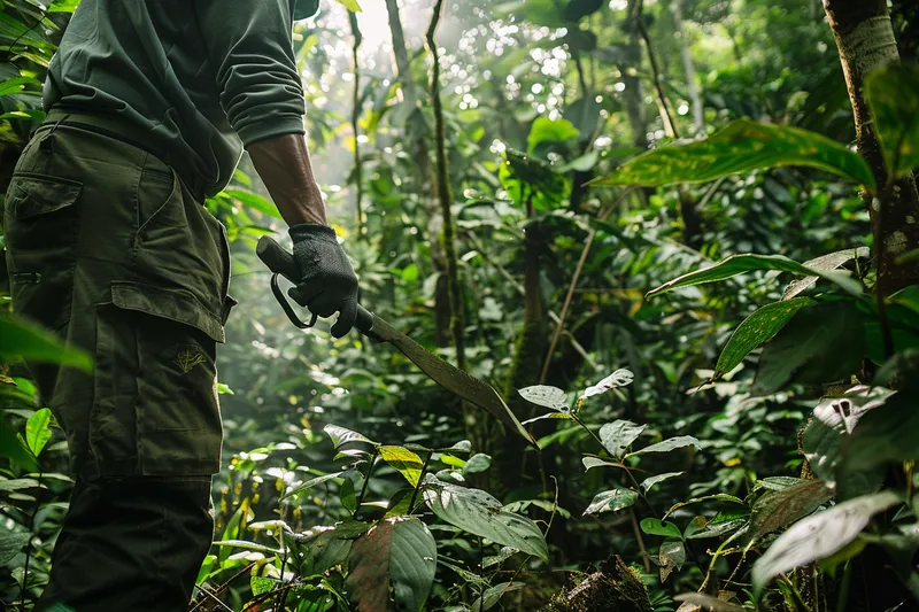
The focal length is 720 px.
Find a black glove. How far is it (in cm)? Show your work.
Location: (324, 276)
Opposite edges: (306, 223), (344, 334)
Size in the image = sqrt((344 - 306)**2 + (334 - 223)**2) = 117 px
Real size ~ 17.6 cm
Distance from the camera = focal length * real size / size in the image = 720 * 17.6 / 117 = 108.3 cm
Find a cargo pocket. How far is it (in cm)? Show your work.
Location: (156, 384)
Opposite edges: (152, 287), (163, 473)
Size in the image = sqrt((163 - 152)**2 + (473 - 287)**2) = 186 px
Real size ~ 23.7 cm
Distance from the camera = focal length * real size / size in the image = 720 * 23.7 / 186 = 91.7 cm
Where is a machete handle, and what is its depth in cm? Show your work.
Location: (293, 276)
Opposite edges: (255, 248), (368, 333)
Size in the image = sqrt((368 - 255)**2 + (333 - 248)**2) = 141 px
Real size ~ 20.9 cm
Distance from the camera = focal length * real size / size in the image = 720 * 20.9 / 141 = 106.7 cm
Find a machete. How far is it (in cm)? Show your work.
Location: (398, 341)
Opposite edges: (255, 252), (538, 447)
Size in the image = sqrt((538 - 255)**2 + (447 - 252)**2) = 344 px
Real size ~ 51.4 cm
Distance from the camera = focal length * real size / size in the image = 720 * 51.4 / 344 = 107.6 cm
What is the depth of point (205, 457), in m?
0.951
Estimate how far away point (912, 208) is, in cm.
78.7
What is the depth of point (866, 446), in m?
0.533
